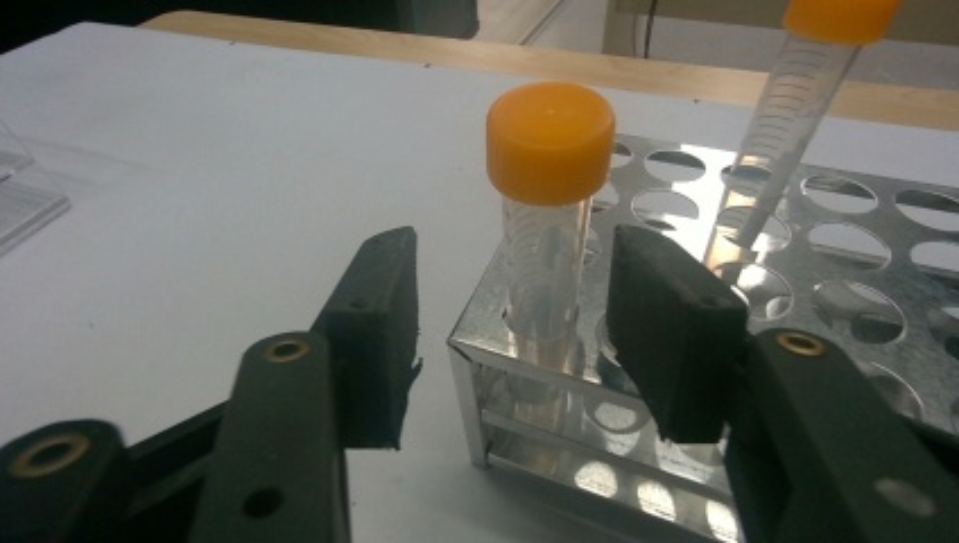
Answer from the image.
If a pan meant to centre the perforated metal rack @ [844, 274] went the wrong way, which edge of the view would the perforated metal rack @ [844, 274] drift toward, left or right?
right
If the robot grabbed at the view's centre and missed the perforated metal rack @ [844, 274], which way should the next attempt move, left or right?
right
